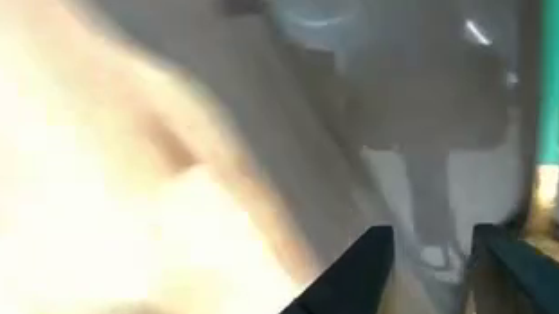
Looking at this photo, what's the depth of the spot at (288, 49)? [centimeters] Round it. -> 18 cm
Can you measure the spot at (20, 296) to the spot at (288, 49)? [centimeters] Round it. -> 13 cm
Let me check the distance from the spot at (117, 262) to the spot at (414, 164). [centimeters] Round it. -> 11 cm
